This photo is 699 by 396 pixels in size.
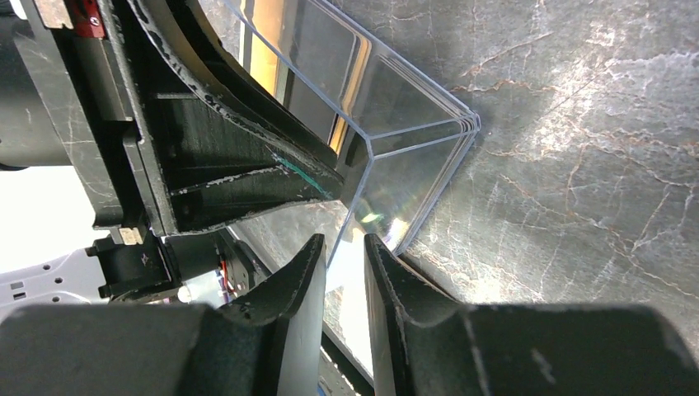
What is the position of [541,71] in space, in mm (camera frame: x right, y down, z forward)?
(67, -44, 123)

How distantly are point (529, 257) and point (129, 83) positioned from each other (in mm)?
158

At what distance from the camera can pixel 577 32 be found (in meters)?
0.111

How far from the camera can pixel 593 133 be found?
0.116 meters

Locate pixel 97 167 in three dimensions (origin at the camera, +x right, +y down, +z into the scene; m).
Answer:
(-0.088, -0.011, 0.124)

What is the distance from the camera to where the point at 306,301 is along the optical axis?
3.25 inches

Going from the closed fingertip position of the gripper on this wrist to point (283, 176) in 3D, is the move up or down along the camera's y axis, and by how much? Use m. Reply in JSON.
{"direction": "up", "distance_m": 0.027}

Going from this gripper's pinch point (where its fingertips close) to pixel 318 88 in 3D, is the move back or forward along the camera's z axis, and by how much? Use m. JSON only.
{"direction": "forward", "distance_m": 0.073}

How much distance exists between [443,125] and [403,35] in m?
0.047

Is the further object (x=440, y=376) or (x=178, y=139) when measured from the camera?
(x=178, y=139)

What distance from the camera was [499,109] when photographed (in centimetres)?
13.8

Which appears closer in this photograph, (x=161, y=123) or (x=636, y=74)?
(x=636, y=74)

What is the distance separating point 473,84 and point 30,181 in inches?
28.43

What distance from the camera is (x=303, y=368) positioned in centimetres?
7.6

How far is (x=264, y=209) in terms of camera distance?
0.169 meters

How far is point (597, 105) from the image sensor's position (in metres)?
0.112

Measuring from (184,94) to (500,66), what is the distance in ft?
0.382

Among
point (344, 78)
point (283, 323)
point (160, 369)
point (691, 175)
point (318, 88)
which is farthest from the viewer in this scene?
point (318, 88)

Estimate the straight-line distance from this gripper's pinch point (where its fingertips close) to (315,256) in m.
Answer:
0.038

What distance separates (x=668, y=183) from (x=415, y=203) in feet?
0.329

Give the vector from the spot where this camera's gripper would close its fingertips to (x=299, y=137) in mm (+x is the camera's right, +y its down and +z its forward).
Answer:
(-22, -47, 21)

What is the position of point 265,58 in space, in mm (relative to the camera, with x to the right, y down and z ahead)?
(-62, -106, 265)

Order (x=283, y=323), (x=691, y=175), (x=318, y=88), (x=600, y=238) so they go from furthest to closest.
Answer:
(x=318, y=88) > (x=600, y=238) > (x=691, y=175) > (x=283, y=323)

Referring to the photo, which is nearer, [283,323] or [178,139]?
[283,323]

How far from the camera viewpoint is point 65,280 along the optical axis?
13.96 inches

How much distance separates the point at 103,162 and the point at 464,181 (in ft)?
0.467

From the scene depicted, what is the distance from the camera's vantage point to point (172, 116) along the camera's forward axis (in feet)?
0.436
